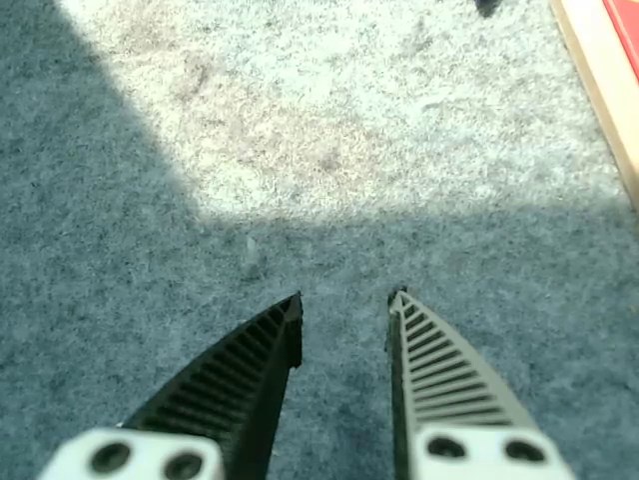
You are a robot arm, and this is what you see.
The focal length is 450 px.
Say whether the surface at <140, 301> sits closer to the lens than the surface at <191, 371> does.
No

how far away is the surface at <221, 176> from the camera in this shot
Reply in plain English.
0.168 m or so.

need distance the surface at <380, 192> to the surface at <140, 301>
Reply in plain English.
They're about 0.096 m apart.

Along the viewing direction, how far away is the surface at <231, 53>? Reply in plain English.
The camera is 0.179 m from the surface at <231, 53>.

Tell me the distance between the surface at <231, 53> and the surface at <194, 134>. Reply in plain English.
Roughly 0.036 m.

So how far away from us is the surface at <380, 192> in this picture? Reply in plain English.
Approximately 0.154 m.

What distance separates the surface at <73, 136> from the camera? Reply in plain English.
Close to 0.191 m.

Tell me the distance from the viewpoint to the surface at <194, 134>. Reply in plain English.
I'd estimate 0.175 m.

